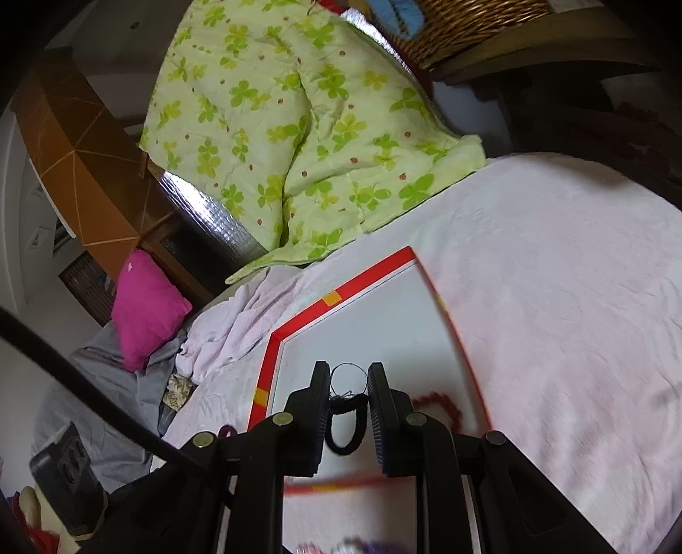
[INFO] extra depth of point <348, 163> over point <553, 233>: 417 millimeters
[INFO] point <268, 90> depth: 589 millimeters
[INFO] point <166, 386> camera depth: 630 millimeters
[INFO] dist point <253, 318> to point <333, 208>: 367 millimeters
